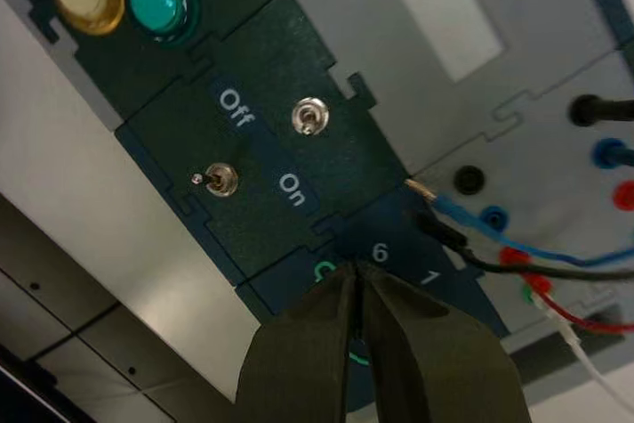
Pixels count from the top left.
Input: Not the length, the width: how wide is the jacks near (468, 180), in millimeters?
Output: approx. 14 mm
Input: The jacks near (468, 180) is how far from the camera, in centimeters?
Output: approx. 17 cm
